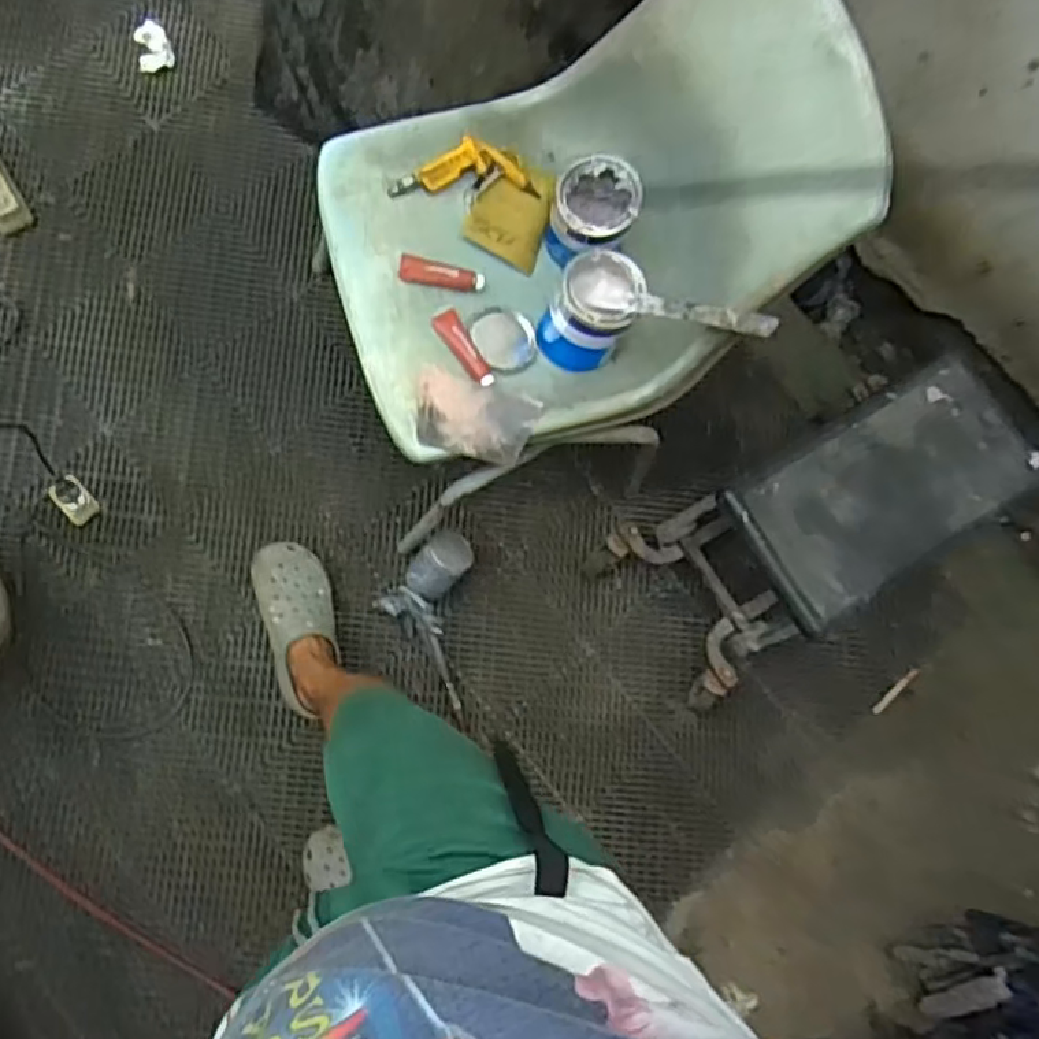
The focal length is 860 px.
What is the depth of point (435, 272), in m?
1.115
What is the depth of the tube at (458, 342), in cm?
111.5
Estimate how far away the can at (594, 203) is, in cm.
111.3
